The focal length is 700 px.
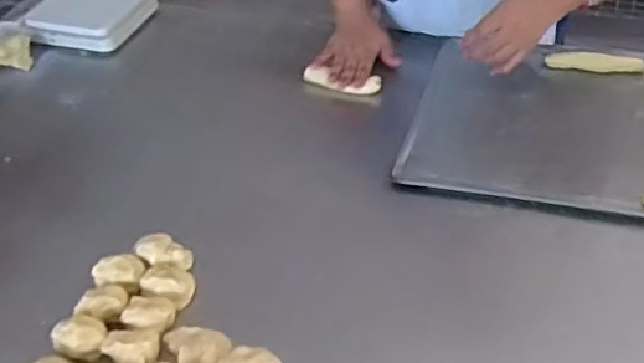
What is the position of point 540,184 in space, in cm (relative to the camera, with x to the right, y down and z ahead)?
(27.7, 0.4, 86.7)

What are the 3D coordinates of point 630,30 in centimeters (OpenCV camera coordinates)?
(117.2, -57.5, 256.1)

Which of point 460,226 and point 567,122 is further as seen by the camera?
point 567,122

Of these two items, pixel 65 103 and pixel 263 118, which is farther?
pixel 65 103

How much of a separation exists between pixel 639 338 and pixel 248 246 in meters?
0.431

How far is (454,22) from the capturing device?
1.053 m

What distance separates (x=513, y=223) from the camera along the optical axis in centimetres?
80.3

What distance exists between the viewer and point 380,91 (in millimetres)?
1015

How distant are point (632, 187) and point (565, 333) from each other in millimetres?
272

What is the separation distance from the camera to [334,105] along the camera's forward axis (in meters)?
0.988

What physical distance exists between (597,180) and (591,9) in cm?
197.1

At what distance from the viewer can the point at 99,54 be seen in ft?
3.892

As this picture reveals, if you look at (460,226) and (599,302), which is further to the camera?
(460,226)

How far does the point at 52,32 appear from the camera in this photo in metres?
1.195

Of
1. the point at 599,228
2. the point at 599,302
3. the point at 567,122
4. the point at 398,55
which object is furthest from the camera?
the point at 398,55

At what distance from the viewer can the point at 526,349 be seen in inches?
25.82

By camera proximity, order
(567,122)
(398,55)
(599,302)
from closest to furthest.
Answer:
(599,302)
(567,122)
(398,55)

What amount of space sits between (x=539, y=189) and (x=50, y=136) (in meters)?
0.674

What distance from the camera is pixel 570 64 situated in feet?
3.279

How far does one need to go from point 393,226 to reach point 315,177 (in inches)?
4.75

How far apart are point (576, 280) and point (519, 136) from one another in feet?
0.868

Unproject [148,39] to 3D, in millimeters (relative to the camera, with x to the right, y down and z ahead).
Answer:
(-276, -229, 1184)

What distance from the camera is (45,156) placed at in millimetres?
1013
